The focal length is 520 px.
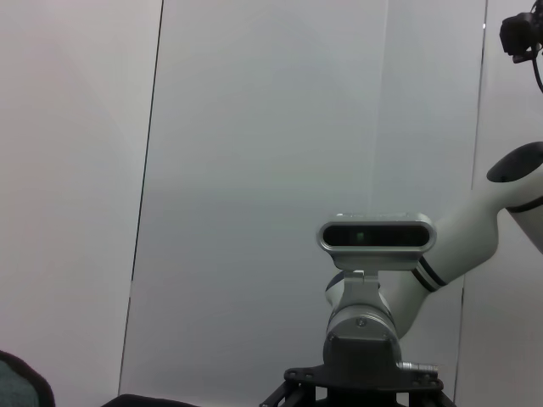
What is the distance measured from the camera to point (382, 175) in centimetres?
91.6

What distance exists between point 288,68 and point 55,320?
0.56m

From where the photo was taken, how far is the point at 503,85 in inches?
39.68

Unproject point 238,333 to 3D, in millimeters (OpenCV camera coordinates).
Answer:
(-47, 219, 883)

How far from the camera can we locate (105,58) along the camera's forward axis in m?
0.79

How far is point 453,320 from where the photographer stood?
93.0 cm

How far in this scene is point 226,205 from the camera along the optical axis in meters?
0.91

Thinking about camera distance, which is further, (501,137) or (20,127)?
(501,137)

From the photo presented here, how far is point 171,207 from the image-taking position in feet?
3.01

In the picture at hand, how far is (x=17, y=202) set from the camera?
623 millimetres

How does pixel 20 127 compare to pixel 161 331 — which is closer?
pixel 20 127

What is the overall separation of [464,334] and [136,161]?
0.66 metres

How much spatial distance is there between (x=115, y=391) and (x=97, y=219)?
1.021ft

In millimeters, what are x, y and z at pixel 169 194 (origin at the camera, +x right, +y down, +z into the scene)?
(-173, -20, 921)

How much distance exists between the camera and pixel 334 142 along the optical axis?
0.89 m

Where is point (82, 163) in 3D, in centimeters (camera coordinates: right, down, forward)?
(-26.4, -6.1, 74.8)

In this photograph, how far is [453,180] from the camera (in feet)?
3.13

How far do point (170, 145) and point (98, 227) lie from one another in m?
0.21

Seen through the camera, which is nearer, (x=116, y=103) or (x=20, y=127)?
(x=20, y=127)

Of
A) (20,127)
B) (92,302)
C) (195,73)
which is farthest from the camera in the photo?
(195,73)

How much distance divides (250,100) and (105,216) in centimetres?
32.2

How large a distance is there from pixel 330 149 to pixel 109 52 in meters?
0.39

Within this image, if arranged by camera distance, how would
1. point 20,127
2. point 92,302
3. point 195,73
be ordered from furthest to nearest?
point 195,73 > point 92,302 > point 20,127
